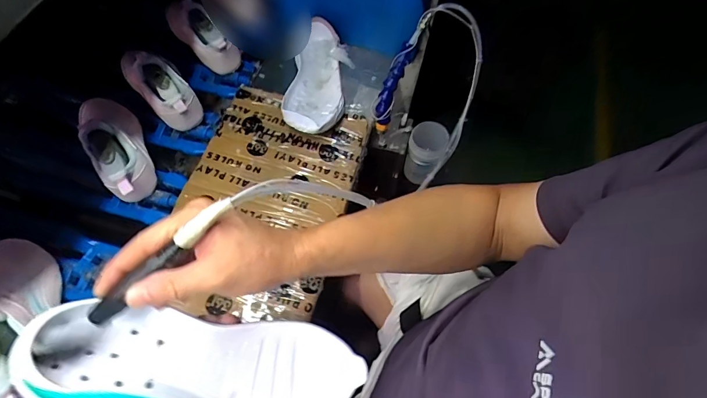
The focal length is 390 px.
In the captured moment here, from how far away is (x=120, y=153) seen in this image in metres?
0.587

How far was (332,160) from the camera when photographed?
63.8 cm

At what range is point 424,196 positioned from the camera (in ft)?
1.274

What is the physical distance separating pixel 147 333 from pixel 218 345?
0.193 ft

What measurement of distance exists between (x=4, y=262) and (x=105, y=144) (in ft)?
0.676

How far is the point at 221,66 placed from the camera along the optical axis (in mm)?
738

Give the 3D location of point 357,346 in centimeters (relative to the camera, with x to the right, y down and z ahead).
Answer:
(0.9, 29.6, 79.1)

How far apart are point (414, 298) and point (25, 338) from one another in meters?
0.462

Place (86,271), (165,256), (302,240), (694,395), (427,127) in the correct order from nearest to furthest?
(694,395), (165,256), (302,240), (86,271), (427,127)

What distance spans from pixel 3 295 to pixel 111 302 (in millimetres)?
323

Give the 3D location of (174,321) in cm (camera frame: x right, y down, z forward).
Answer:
(-15.7, 10.7, 34.4)

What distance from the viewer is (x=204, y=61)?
2.435 ft

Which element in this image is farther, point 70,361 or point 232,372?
point 232,372

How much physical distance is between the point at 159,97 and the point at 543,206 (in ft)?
2.947

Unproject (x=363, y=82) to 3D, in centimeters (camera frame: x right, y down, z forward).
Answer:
(1.9, -21.2, 72.2)

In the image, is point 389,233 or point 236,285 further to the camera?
point 389,233

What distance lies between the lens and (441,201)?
37.5 cm

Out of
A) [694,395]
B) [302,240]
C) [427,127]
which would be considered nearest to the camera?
[694,395]

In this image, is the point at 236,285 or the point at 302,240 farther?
the point at 302,240

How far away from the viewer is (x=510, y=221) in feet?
1.224

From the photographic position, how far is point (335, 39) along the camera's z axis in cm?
71.3

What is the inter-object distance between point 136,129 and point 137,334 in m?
0.437

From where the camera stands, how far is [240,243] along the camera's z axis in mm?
294
